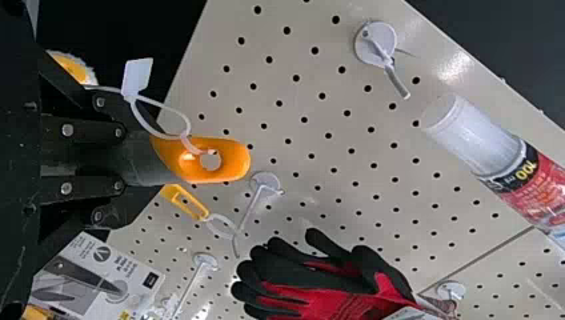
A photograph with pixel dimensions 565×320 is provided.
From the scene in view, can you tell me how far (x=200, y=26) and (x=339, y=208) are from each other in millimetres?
234

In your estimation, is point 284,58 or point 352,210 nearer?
point 284,58

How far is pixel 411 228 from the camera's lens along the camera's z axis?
1.090 feet

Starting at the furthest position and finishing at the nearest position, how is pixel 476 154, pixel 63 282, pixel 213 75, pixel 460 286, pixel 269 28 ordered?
pixel 460 286 → pixel 63 282 → pixel 213 75 → pixel 269 28 → pixel 476 154

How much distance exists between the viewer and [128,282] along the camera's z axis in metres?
0.33

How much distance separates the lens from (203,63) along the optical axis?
0.871 ft

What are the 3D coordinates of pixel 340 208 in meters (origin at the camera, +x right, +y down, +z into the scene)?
(0.066, 0.057, 0.330)

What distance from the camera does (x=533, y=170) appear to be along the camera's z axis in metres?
0.17

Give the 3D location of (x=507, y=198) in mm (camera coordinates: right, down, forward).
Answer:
(151, 26, 193)

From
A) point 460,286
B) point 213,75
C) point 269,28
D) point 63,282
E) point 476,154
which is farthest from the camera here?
point 460,286

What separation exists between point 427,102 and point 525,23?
0.09 m

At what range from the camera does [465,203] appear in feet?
1.00

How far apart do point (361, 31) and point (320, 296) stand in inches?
9.07

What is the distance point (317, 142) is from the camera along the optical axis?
11.45 inches

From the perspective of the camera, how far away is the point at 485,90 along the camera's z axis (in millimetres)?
246

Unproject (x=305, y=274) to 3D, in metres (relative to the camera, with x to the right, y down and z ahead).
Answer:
(0.018, 0.092, 0.231)

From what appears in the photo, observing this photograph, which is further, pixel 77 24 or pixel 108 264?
pixel 108 264

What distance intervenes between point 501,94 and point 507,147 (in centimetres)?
10.4

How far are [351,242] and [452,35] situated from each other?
0.24 meters

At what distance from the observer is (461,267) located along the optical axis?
13.88 inches

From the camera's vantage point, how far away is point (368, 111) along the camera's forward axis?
0.881 ft

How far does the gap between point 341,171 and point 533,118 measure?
175 mm

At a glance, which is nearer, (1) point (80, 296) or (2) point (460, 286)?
(1) point (80, 296)
